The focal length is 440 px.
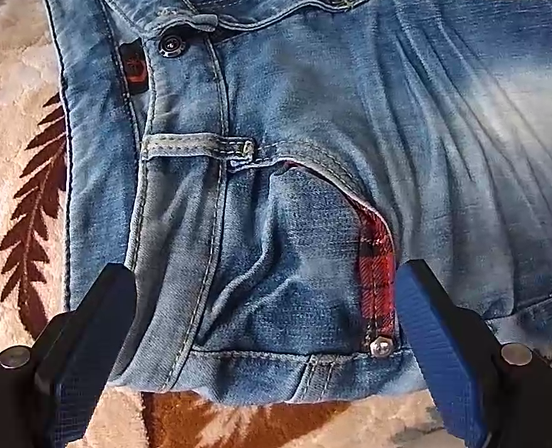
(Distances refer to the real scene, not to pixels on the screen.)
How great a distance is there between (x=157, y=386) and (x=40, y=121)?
16.0 cm

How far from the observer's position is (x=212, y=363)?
16.2cm

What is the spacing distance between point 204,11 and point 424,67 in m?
0.13

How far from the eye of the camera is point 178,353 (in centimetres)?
16.1

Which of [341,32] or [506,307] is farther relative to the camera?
[341,32]

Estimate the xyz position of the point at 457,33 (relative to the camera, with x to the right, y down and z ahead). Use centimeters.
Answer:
(10.7, -10.7, 22.5)

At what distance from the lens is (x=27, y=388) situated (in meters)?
0.07

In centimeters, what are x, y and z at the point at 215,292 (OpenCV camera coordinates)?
(-2.3, 2.7, 16.9)

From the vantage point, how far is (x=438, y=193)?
0.19 meters

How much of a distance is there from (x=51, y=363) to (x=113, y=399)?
117 mm

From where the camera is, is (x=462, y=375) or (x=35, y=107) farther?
(x=35, y=107)

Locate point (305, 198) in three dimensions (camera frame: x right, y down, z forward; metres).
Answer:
(0.012, -0.010, 0.175)

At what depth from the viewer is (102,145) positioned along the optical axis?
204 mm

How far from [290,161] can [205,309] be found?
69 mm

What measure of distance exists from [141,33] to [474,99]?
0.600 feet

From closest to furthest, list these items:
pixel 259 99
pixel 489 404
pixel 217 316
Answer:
1. pixel 489 404
2. pixel 217 316
3. pixel 259 99

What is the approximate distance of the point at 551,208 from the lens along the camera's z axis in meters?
0.19

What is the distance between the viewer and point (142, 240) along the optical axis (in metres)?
0.17

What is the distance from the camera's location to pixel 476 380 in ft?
0.24

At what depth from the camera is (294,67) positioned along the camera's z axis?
0.696 feet

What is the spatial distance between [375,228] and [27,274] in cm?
16.3

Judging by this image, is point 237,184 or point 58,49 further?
point 58,49

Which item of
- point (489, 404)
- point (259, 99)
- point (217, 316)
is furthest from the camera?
point (259, 99)
